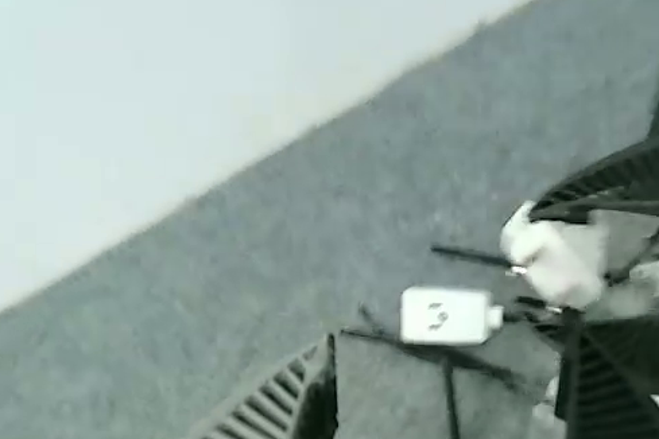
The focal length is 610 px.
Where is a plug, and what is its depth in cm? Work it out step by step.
Location: (437, 314)
Edge pixels: (400, 316), (503, 316)
Span in pixels = 503 − 400 = 103 px
Real span ≈ 5.8 cm
Depth = focal length × real span ÷ span in pixels = 610 × 5.8 ÷ 103 = 34.3 cm
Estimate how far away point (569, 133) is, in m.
0.456
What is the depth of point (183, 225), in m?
0.480
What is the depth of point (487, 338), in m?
0.340
